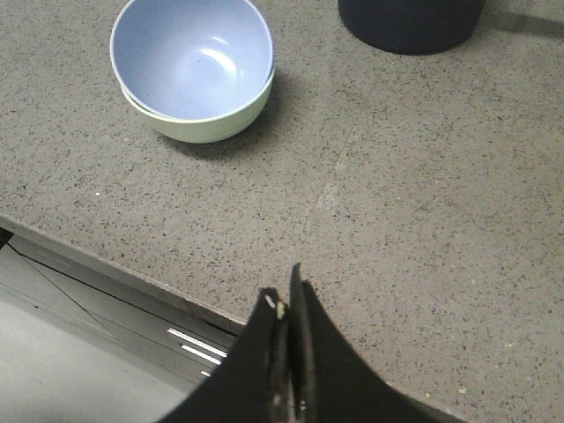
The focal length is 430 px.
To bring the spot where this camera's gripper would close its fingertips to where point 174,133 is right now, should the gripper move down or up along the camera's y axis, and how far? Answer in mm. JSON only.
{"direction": "up", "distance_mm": 88}

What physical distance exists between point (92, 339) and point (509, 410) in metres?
1.048

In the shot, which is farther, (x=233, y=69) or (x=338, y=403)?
(x=233, y=69)

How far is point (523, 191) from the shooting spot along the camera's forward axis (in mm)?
364

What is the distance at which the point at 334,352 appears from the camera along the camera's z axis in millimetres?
80

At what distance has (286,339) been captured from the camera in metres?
0.094

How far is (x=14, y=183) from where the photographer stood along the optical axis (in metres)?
0.383

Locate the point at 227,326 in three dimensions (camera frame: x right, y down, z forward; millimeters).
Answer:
(-38, 93, 324)

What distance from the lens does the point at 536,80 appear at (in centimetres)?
43.8

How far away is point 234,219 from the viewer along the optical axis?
0.356 m

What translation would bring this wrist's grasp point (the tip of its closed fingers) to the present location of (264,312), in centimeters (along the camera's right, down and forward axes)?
(-0.6, -0.7, -2.0)

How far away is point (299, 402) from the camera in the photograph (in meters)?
0.093

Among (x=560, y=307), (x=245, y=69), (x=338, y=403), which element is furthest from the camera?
(x=245, y=69)

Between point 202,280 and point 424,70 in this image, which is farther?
point 424,70

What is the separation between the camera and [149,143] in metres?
0.405

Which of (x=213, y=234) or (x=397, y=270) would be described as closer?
(x=397, y=270)

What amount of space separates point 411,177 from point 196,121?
187mm

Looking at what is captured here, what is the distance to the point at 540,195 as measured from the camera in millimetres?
362

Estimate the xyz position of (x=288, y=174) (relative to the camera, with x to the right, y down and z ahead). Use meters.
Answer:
(0.008, -0.024, 0.381)

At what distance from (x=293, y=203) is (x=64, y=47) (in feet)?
1.076

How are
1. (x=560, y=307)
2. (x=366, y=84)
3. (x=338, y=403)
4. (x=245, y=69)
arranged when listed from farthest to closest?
(x=366, y=84), (x=245, y=69), (x=560, y=307), (x=338, y=403)

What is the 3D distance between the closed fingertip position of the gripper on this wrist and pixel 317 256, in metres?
0.221

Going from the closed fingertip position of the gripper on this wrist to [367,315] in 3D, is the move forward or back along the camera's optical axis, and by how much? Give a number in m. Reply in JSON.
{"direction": "forward", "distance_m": 0.193}

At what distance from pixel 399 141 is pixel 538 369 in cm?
20.8

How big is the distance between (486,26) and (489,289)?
31.9cm

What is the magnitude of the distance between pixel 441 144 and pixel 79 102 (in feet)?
1.156

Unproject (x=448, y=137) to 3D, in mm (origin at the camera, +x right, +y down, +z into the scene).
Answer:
(155, -59, 400)
